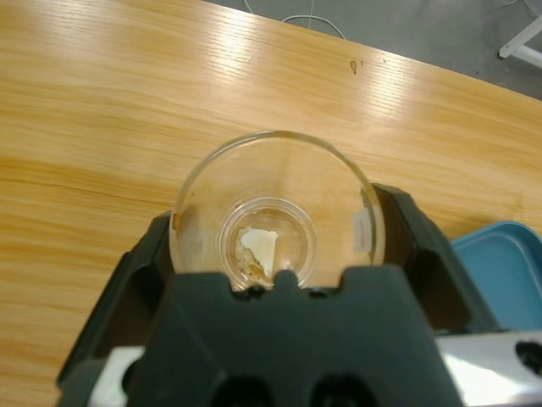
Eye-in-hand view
1. Which one is farther, camera-wise: the spot at (336, 99) or the spot at (60, 333)?
The spot at (336, 99).
2. Tell me the distance from the viewpoint to the spot at (250, 30). [inches] Round it.
8 inches.
3. Does the spot at (145, 42) lie beyond 5 inches of the camera?
Yes.
4. How far back from the lens is the spot at (36, 65) (inches)? Round it.
7 inches.
5. From the camera, how far is the spot at (528, 135) (inches)? Round it.
8 inches.
6. What's the distance from my viewpoint to the spot at (16, 105) (inches)? Round it.
6 inches.
7. Estimate the true distance between the spot at (528, 135) and the spot at (336, 99). [inches] Round it.
7 inches.
8. Find the distance between the spot at (60, 333) and the spot at (36, 65). [inches] Round it.
7 inches.
